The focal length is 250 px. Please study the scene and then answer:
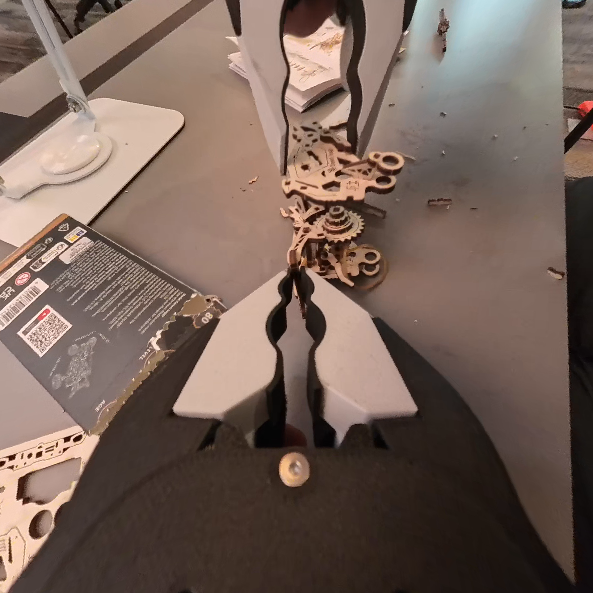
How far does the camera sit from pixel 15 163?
0.932 feet

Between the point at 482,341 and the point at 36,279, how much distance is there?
31.4 centimetres

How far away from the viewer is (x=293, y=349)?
0.557 feet

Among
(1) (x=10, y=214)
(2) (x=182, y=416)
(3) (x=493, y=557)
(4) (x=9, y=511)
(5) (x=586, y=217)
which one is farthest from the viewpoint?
(1) (x=10, y=214)

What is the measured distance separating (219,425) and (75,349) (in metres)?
0.15

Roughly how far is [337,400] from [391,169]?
0.365ft

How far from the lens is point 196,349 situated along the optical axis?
0.267 feet

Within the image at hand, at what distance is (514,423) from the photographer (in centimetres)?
14.1

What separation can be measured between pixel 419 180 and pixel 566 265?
0.14 m

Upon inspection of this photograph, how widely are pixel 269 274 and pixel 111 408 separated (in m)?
0.13

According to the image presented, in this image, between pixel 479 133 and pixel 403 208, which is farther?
pixel 479 133

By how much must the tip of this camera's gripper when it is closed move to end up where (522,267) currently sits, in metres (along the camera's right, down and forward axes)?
(0.165, -0.005, 0.030)

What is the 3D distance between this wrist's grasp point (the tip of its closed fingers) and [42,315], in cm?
17.3

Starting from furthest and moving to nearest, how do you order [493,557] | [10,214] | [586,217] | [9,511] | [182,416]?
1. [10,214]
2. [586,217]
3. [9,511]
4. [182,416]
5. [493,557]

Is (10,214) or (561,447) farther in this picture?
(10,214)

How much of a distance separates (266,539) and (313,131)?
20.1 centimetres

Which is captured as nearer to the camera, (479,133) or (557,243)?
(557,243)

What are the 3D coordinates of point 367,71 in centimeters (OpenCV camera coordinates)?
(3.6, -11.5, 12.7)

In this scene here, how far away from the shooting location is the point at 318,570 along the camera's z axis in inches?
1.49

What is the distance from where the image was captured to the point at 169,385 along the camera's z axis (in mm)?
70

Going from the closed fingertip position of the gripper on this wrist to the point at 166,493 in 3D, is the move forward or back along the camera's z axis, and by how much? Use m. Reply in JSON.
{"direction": "back", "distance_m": 0.106}

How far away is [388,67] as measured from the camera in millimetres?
128

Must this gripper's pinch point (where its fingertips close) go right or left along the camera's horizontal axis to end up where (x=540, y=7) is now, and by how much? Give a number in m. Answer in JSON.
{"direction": "right", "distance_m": 0.345}

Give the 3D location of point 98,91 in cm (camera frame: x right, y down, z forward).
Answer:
(-28.1, -29.1, 35.3)

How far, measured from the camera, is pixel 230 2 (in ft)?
0.36

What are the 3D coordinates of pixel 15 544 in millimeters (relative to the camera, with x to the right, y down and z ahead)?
(-149, 132, 132)

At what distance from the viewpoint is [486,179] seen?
22.2 centimetres
